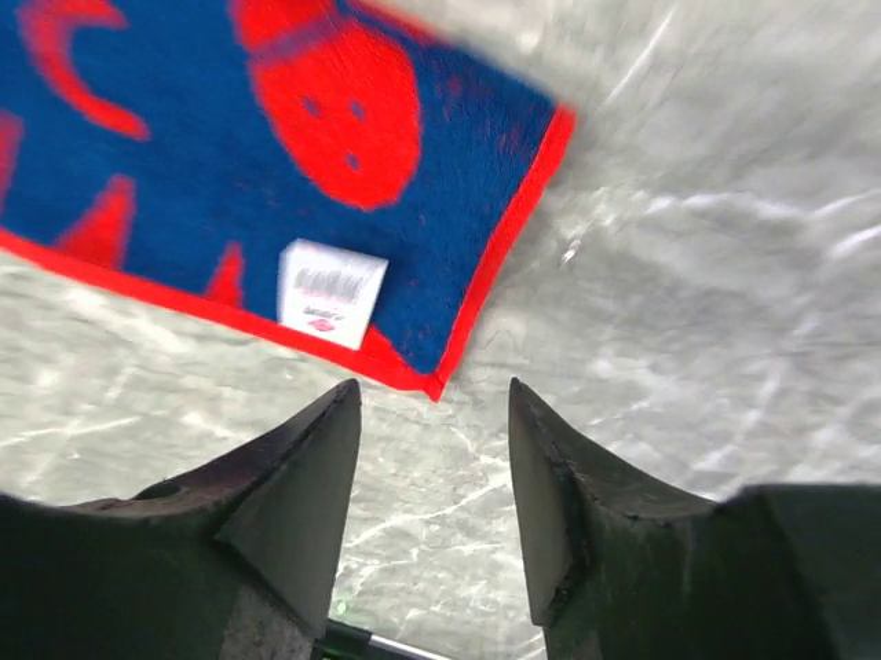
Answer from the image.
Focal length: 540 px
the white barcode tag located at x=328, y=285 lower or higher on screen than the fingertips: higher
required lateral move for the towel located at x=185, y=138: left
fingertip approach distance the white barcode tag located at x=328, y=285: 5.6 centimeters
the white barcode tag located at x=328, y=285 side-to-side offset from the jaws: left: 4.0 centimeters
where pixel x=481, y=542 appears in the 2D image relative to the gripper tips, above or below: below
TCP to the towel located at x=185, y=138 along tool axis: 7.7 centimeters
